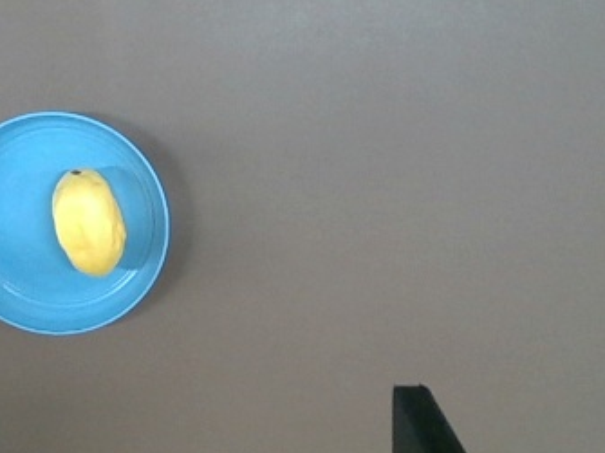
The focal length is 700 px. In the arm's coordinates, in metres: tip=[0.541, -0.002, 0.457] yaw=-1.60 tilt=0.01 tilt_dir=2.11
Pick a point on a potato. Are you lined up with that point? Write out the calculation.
Potato: at (89, 224)
Where the gripper would land: (220, 150)
Offset right in the image ~ -0.105 m
Offset up in the image ~ -0.049 m
Image right, in the arm's axes = (cos(yaw), sin(yaw)) = (cos(-1.60), sin(-1.60)) = (-0.029, -1.000)
Image up, in the arm's axes = (-sin(yaw), cos(yaw)) = (1.000, -0.029)
Move = offset right * image right + offset up * image up = -0.105 * (-0.029, -1.000) + (-0.049) * (1.000, -0.029) = (-0.046, 0.106) m
New position = tip + move = (0.541, -0.002) + (-0.046, 0.106) = (0.495, 0.104) m
Length of the move = sqrt((-0.046)**2 + 0.106**2) = 0.116 m
Lined up (within 0.02 m)? 0.116 >= 0.02, so no
